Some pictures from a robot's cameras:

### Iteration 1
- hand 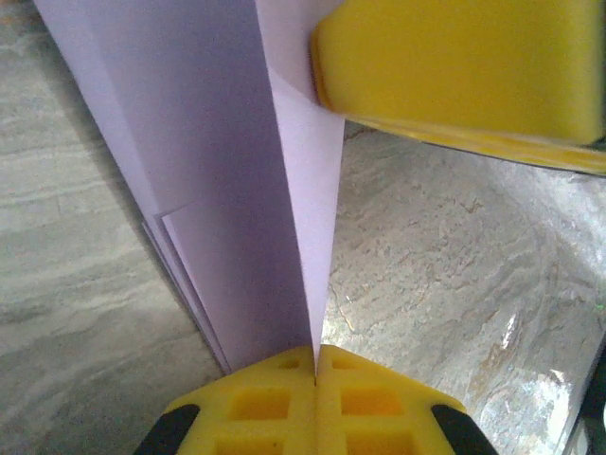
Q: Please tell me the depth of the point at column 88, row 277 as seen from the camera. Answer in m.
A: 0.067 m
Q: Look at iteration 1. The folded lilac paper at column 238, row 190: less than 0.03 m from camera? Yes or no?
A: No
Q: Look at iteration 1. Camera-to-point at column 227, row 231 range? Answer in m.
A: 0.078 m

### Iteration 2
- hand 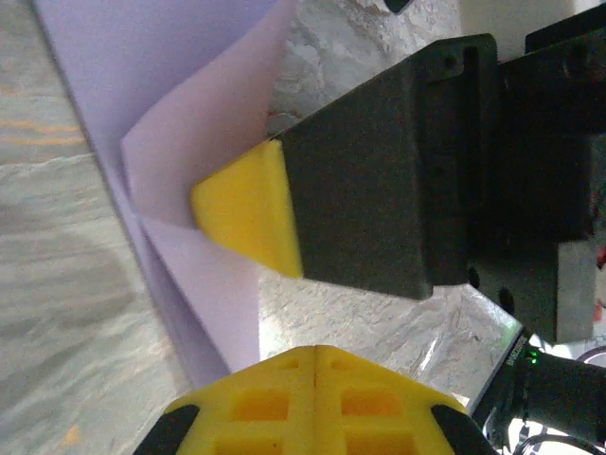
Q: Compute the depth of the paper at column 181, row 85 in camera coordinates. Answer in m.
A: 0.111 m
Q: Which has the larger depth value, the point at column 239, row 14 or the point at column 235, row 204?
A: The point at column 239, row 14

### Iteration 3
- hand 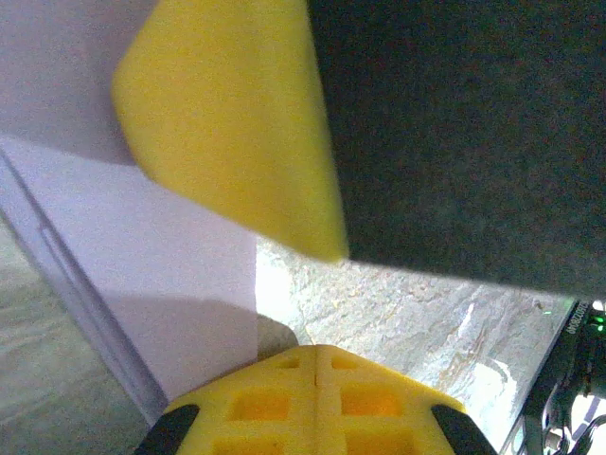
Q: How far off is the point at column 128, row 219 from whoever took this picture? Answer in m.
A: 0.063 m
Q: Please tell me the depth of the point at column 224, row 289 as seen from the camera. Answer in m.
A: 0.077 m
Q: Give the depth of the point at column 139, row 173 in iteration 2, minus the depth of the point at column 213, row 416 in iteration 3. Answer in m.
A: 0.043 m
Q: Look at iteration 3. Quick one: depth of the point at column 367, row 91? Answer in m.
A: 0.032 m
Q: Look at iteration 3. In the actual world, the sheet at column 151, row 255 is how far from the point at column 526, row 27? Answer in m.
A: 0.062 m
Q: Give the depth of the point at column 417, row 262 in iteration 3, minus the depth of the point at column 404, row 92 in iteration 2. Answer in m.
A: -0.040 m
